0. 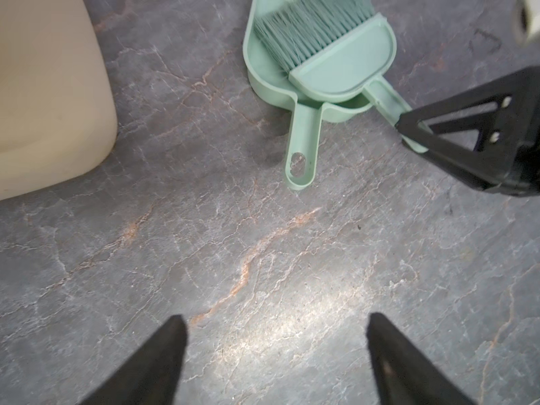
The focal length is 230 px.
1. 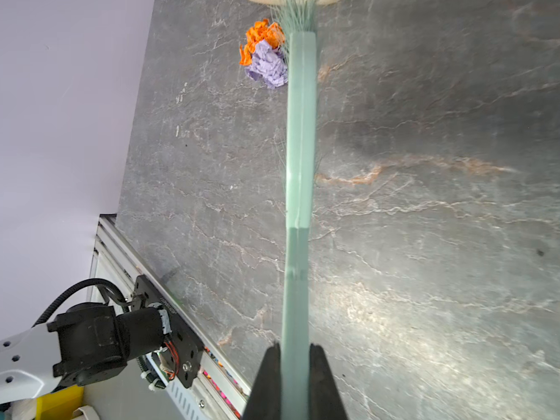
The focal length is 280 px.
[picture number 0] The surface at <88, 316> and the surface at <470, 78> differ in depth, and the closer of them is the surface at <88, 316>.
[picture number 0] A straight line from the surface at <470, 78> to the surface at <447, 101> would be 18 centimeters long.
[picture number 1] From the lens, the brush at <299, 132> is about 10 centimeters away.
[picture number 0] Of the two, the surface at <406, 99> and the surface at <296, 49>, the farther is the surface at <406, 99>.
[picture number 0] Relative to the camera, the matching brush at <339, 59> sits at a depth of 23 centimeters.
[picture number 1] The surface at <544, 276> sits 18 centimeters from the camera.
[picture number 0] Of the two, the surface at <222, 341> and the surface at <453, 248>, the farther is the surface at <453, 248>.
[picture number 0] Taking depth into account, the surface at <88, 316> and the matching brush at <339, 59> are 33 centimeters apart.
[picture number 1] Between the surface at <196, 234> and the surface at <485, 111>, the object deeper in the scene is the surface at <196, 234>.
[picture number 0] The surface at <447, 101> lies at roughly 17 centimeters from the camera.
